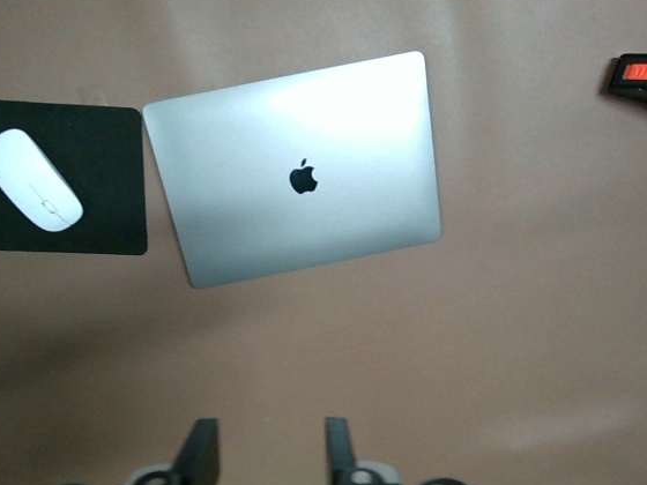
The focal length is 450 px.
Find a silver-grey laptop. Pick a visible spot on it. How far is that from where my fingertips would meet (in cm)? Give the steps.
Where the fingertips would meet: at (272, 443), depth ≈ 16.4 cm
Silver-grey laptop: at (305, 170), depth ≈ 49.8 cm
Ahead = object depth − fingertip depth = 49.8 − 16.4 = 33.4 cm
Right of the fingertips ≈ 1.6 cm
Down from the fingertips ≈ -17.8 cm
Straight-line distance = √(ahead² + right² + down²) = √(33.4² + 1.6² + (-17.8)²) = 37.9 cm
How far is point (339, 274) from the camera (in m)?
0.544
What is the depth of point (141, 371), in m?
0.563
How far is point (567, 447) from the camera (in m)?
0.652
